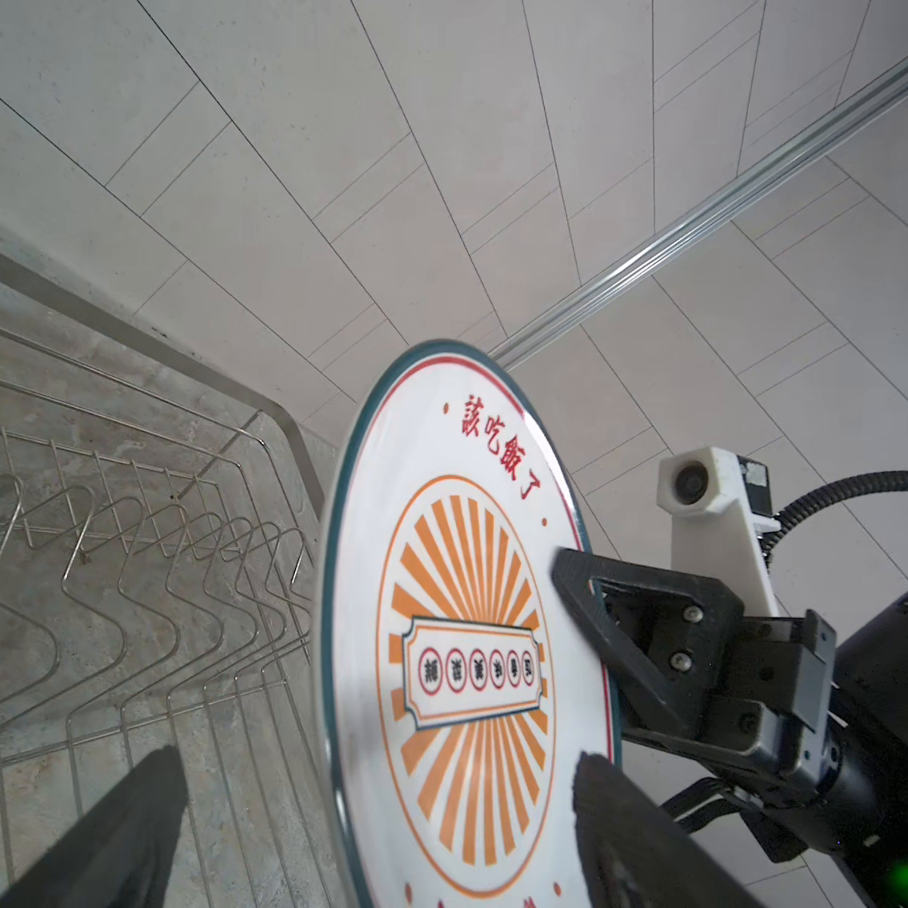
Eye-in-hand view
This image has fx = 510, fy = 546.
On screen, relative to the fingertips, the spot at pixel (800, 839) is lower.
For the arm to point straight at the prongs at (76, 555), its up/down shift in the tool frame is 9.1cm down.
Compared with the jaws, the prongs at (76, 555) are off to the left.
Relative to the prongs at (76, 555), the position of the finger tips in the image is lower.
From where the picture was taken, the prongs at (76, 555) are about 30.8cm away.
